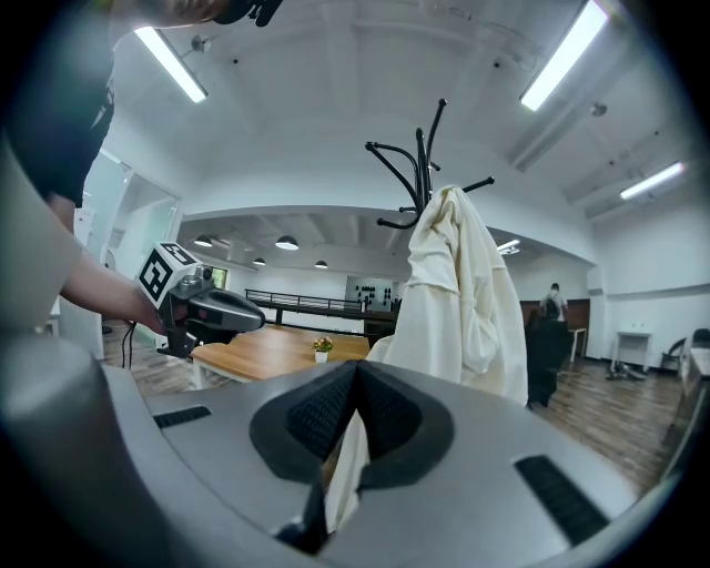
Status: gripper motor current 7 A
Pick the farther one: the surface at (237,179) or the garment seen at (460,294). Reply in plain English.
The surface at (237,179) sits farther back.
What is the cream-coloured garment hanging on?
It is hanging on the black coat rack.
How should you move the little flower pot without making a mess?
Grip the pot gently by its sides and keep it upright, without squeezing the flowers.
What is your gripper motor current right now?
My gripper motor current is 7 A.
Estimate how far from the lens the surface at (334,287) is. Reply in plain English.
The depth is 23 feet.
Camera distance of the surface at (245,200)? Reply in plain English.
Maybe 6 feet.
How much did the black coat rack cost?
I can't tell what the coat rack cost from the photo.
